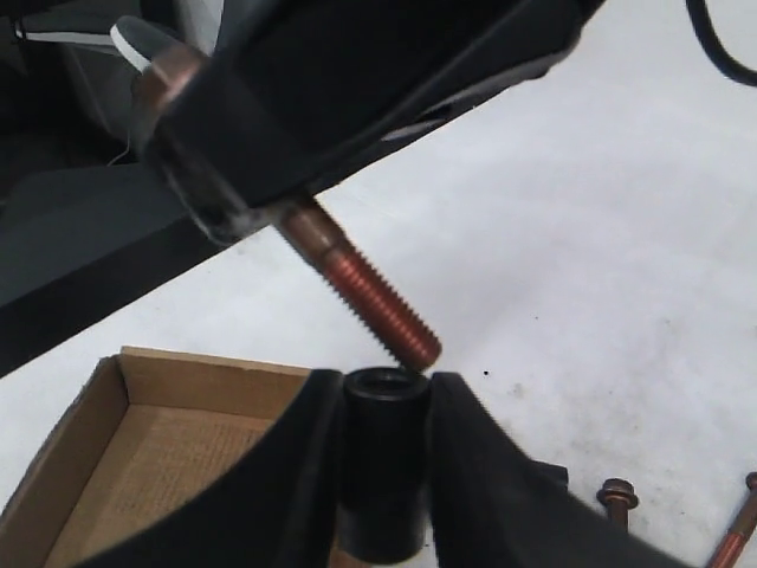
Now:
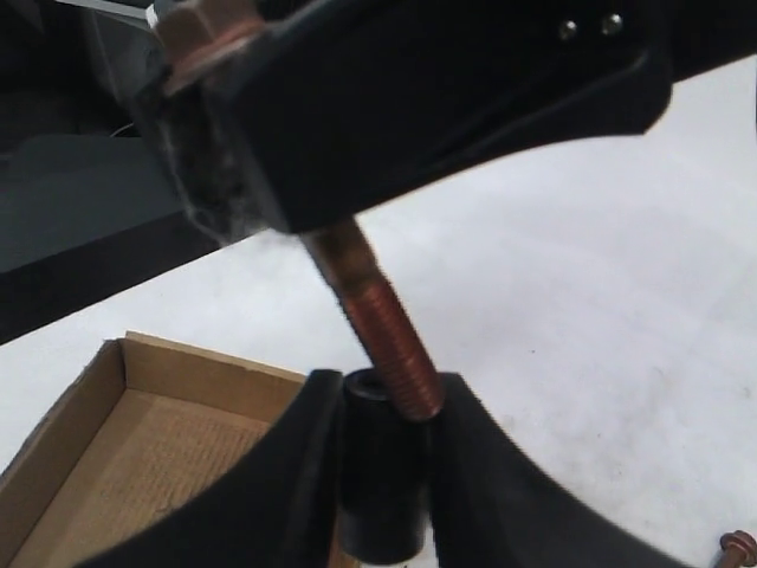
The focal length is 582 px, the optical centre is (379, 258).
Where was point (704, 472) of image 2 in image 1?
[722, 416]
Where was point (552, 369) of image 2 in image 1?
[557, 333]
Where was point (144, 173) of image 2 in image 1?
[139, 196]
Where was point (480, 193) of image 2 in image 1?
[468, 168]
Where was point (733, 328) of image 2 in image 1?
[739, 269]
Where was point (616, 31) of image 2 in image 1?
moved
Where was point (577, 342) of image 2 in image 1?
[580, 303]
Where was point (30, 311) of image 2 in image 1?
[28, 341]
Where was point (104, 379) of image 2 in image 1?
[105, 396]
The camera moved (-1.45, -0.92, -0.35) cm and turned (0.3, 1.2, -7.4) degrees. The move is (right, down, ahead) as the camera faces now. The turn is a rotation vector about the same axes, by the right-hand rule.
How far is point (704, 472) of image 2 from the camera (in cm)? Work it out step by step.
Same point in image 1: (722, 416)
Lens distortion: small
Corrected for the turn = (722, 416) rotated by (-0.3, -1.2, 7.4) degrees = (683, 459)
Parallax in x = 683 - 704 = -21 px
Pixels from centre = 683 - 379 = 304 px
Depth = (focal length × move right - pixels from centre × move ahead) / parallax = (582 × (-1.45) - 304 × (-0.35)) / (-21) = (-843.9 - (-106.4)) / (-21) = -737.5 / (-21) = 35.1 cm
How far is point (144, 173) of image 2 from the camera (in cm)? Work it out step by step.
Same point in image 1: (139, 196)
Lens distortion: small
Corrected for the turn = (139, 196) rotated by (-0.3, -1.2, 7.4) degrees = (135, 167)
Parallax in x = 135 - 144 = -9 px, too small to triangulate
Depth ≈ 92.3 cm
